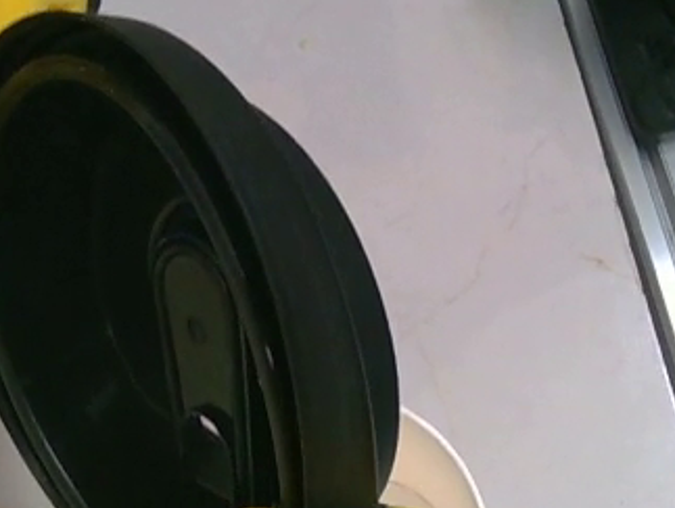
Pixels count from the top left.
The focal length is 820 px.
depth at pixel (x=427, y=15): 40.7 centimeters
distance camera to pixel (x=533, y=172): 36.7 centimeters
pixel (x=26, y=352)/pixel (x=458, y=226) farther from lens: pixel (x=458, y=226)
